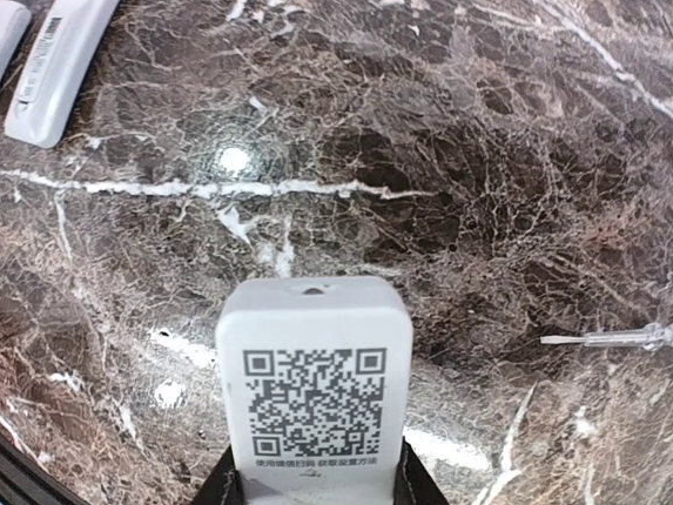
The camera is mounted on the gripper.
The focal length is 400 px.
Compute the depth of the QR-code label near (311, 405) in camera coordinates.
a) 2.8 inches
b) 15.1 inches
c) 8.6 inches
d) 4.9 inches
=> a
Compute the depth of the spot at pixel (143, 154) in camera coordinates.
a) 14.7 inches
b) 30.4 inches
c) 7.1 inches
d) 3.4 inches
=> c
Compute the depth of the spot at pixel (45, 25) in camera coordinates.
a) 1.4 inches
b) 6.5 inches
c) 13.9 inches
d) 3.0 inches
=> b
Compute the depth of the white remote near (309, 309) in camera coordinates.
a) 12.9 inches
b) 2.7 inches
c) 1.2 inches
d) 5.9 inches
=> b
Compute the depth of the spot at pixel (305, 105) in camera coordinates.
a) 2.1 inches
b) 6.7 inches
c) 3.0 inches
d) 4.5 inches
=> b
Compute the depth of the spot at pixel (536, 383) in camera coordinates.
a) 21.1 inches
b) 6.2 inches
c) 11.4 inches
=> b
